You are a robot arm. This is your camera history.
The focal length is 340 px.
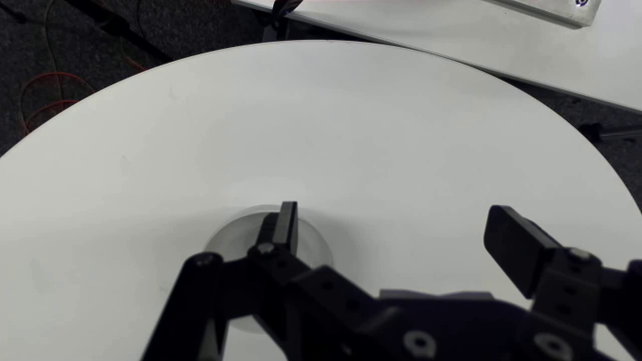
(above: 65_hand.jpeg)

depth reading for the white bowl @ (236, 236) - 36 cm
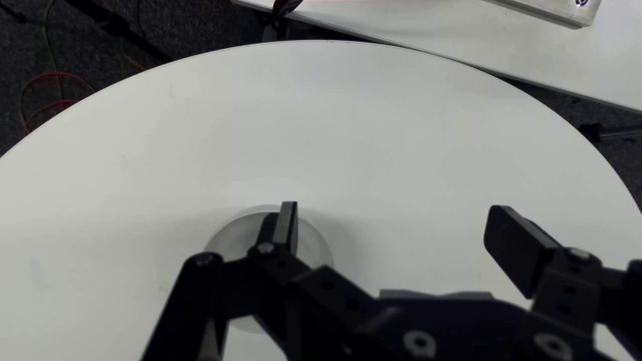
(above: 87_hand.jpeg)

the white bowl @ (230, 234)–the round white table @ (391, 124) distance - 23 cm
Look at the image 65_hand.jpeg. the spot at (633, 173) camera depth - 136 cm
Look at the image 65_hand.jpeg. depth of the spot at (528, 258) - 13 cm
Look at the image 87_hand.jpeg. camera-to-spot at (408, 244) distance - 48 cm
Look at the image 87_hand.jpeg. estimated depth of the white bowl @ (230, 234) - 36 cm
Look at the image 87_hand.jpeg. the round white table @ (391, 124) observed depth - 43 cm
